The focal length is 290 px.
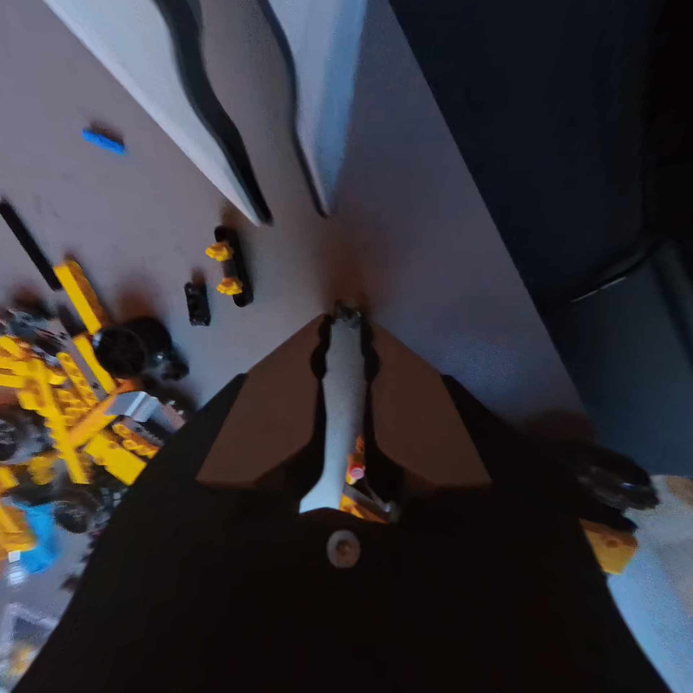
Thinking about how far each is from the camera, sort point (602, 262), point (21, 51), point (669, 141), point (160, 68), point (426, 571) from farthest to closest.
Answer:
1. point (602, 262)
2. point (669, 141)
3. point (21, 51)
4. point (160, 68)
5. point (426, 571)

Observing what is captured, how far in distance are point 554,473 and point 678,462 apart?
8.66 inches

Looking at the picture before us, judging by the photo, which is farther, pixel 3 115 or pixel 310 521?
pixel 3 115

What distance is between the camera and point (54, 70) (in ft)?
0.428

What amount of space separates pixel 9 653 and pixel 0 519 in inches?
9.16

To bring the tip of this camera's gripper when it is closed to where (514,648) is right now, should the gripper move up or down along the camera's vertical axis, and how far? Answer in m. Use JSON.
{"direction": "down", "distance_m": 0.056}

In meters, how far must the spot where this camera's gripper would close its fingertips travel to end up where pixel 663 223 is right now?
0.224

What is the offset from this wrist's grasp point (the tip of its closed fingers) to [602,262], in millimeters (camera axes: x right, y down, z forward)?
(190, -47, 63)

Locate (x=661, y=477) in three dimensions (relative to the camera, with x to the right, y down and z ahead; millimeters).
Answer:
(994, 414, 917)

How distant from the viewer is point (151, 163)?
140mm

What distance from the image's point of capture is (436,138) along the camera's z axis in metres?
0.127

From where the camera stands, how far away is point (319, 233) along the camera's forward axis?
0.144 metres

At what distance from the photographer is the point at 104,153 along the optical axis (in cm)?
14.0

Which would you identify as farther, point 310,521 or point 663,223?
point 663,223

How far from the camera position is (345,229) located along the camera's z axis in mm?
142

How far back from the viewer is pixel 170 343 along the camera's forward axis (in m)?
0.166

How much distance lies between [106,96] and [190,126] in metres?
0.104

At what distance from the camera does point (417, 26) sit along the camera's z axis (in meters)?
0.181

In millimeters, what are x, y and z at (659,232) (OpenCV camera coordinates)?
(212, -77, 197)

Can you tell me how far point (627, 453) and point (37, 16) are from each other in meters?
0.484

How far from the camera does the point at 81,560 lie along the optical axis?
23.6 centimetres

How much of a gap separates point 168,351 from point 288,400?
0.117 metres

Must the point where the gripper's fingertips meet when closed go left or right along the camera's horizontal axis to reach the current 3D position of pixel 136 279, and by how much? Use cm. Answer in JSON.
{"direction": "left", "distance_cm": 11.4}

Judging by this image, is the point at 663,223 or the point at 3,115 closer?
the point at 3,115

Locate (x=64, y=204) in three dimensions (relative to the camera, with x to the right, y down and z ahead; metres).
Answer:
(-0.144, -0.072, 0.148)

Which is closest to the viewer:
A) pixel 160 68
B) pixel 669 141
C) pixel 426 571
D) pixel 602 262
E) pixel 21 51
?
pixel 426 571

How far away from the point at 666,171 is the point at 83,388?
37.8 cm
